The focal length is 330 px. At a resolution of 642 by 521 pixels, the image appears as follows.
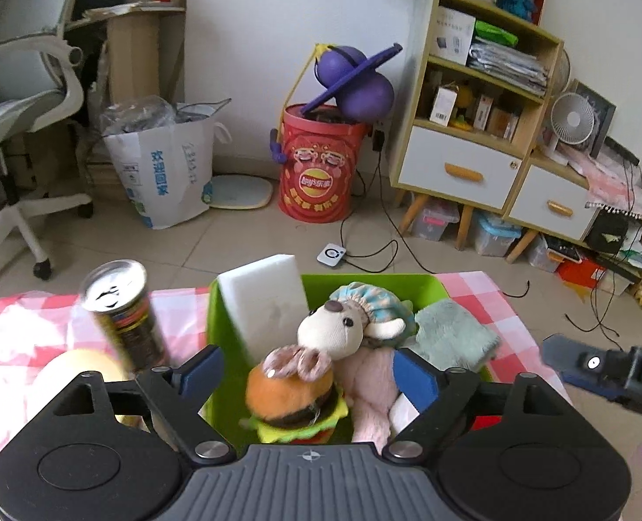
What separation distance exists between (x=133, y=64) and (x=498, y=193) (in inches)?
50.16

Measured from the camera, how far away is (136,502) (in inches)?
1.46

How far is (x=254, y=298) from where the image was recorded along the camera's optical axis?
0.914ft

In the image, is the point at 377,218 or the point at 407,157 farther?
the point at 377,218

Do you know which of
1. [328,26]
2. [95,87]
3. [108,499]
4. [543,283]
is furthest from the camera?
[543,283]

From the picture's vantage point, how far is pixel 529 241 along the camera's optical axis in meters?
1.012

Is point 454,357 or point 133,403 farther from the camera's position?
point 454,357

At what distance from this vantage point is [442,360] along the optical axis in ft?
0.739

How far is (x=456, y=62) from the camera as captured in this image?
69.6 centimetres

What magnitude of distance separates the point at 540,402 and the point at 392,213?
112.0 centimetres

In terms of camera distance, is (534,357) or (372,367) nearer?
(372,367)

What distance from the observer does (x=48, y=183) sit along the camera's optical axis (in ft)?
3.526

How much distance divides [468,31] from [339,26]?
1.410 feet

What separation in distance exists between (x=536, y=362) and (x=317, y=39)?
106.9 cm

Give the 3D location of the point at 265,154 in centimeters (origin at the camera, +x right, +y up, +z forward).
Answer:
(-21.0, 40.5, 119.5)

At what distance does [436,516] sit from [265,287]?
25.4cm

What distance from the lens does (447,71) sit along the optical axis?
80.6 cm

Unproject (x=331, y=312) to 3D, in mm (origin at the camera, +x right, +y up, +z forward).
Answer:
(9, -41, 257)

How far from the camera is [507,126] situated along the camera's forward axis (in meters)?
0.860

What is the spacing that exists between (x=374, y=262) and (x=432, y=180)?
0.300 metres

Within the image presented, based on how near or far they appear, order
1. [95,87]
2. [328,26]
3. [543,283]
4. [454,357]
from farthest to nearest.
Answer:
1. [543,283]
2. [328,26]
3. [95,87]
4. [454,357]

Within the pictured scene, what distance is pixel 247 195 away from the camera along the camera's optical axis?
1.135 m

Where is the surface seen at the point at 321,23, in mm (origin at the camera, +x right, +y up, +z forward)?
(8, 778, 867)
